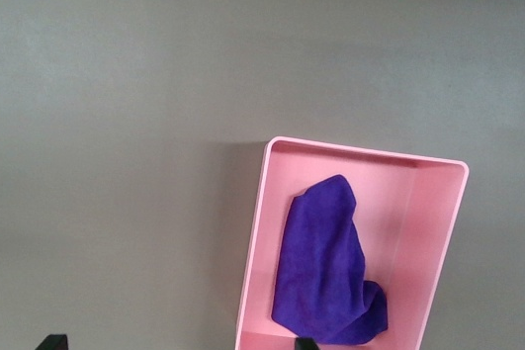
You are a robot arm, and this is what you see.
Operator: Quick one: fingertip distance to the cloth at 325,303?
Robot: approximately 44.7 centimeters
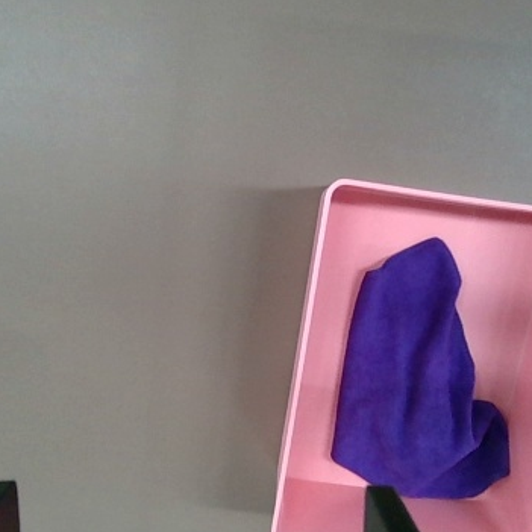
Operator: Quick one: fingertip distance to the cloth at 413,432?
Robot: approximately 44.7 centimeters
